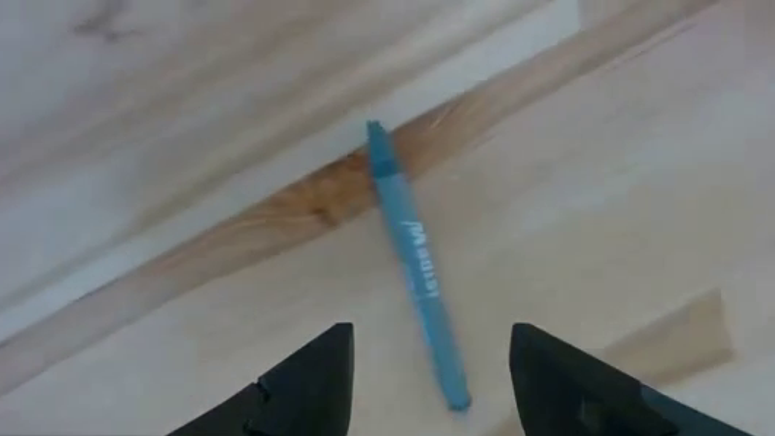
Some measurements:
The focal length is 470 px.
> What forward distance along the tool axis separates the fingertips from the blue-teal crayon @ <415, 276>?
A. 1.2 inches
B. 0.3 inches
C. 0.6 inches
A.
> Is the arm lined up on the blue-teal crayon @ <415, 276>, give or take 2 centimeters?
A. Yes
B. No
A.
